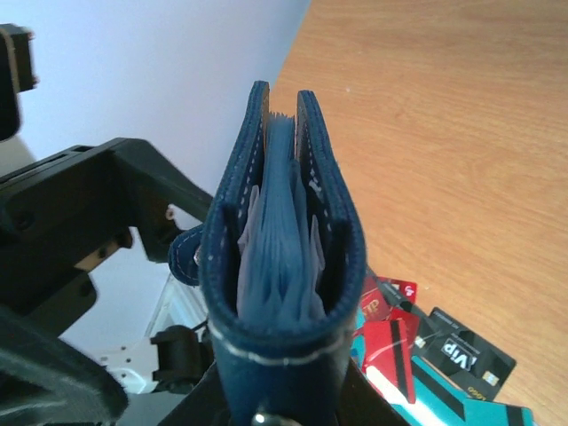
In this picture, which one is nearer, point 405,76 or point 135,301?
point 405,76

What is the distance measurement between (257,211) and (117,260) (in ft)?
2.49

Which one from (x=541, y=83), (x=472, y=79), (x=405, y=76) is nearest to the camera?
(x=541, y=83)

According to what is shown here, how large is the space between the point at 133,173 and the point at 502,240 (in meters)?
0.34

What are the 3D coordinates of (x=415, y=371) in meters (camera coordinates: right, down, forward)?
(0.143, 0.171, 0.368)

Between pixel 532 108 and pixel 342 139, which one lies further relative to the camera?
pixel 342 139

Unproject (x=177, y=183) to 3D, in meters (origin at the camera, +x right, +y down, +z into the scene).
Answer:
(-0.047, -0.012, 0.159)

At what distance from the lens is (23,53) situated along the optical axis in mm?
131

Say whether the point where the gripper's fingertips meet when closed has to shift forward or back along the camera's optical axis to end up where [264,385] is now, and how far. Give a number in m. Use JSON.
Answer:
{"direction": "back", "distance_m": 0.045}

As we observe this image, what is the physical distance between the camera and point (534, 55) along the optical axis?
35.1 centimetres

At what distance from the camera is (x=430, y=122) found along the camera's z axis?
0.42 meters

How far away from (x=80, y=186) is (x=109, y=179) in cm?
1.6

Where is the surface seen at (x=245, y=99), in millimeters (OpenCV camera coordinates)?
(-76, -234, 736)

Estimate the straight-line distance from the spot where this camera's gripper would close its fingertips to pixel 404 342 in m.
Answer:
0.34

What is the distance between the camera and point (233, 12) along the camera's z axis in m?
0.66

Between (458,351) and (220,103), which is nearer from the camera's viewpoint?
(458,351)

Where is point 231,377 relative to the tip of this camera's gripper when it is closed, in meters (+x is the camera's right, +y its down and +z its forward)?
(-0.008, -0.008, -0.042)

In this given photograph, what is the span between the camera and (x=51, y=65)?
53.7 centimetres

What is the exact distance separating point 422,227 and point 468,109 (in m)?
0.14

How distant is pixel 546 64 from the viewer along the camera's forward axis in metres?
0.34

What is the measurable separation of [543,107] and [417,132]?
129mm

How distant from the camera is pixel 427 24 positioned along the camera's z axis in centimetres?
45.4

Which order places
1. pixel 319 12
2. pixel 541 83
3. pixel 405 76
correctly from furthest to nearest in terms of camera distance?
1. pixel 319 12
2. pixel 405 76
3. pixel 541 83

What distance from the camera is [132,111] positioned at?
628mm

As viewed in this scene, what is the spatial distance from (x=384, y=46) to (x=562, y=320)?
0.40m

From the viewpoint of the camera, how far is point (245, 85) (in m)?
0.72

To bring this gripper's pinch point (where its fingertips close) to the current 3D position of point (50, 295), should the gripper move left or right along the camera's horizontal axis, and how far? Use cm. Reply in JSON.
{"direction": "left", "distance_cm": 10.3}
